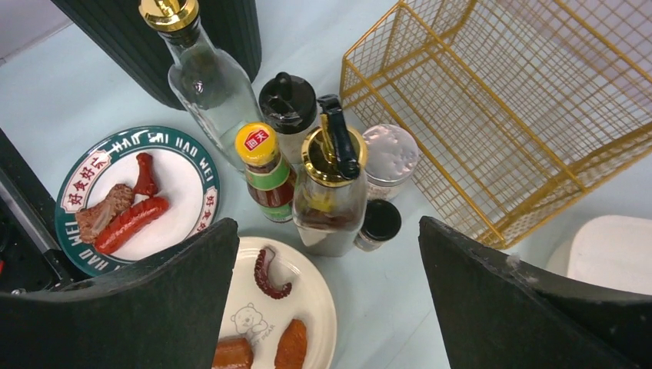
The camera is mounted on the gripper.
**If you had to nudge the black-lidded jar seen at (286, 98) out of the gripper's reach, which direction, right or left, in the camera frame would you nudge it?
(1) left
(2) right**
(1) left

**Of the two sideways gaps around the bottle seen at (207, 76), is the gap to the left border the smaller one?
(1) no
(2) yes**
(2) yes

